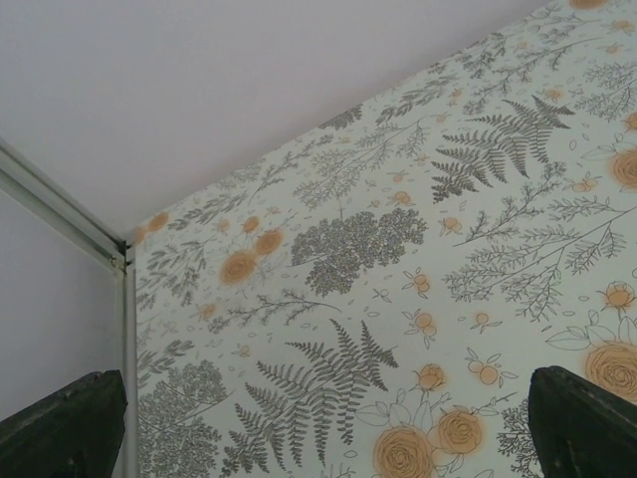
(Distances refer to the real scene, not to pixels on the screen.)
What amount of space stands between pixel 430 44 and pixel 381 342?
1.216ft

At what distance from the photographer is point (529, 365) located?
0.29 meters

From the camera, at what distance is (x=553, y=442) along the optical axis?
85 mm

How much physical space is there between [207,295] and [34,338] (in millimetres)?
160

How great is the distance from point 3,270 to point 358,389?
0.35 meters

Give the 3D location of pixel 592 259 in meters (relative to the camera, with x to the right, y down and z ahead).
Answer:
(0.200, 0.015, 0.313)

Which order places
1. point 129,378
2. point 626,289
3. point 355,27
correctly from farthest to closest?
point 355,27
point 129,378
point 626,289

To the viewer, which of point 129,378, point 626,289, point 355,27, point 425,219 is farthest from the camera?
point 355,27

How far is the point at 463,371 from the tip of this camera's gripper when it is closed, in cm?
23.6

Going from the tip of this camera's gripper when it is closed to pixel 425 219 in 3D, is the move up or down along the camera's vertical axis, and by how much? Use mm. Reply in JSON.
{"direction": "up", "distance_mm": 52}

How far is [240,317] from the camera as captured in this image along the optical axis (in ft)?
1.32

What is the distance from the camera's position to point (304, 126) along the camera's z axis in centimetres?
53.9

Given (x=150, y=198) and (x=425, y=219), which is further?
(x=150, y=198)

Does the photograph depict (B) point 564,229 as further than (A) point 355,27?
No

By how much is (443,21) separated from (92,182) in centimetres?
45.5

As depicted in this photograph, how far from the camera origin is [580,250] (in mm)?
320

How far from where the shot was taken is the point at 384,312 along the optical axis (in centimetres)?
35.0

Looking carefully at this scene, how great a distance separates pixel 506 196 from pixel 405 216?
0.288ft

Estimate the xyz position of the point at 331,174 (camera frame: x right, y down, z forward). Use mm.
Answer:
(15, -70, 470)

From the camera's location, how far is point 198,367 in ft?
1.26

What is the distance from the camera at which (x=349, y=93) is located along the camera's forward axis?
0.53 metres

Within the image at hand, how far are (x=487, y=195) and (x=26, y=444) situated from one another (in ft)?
1.23

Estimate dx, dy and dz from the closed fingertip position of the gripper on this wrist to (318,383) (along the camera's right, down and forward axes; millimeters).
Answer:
(-2, 78, 239)

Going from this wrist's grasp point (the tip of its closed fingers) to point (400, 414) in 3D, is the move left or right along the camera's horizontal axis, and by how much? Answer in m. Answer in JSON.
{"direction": "right", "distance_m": 0.056}

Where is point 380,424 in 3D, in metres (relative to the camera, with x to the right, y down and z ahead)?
(0.043, 0.129, 0.300)

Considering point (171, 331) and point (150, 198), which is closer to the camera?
point (171, 331)

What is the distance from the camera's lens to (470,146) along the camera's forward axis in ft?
1.38
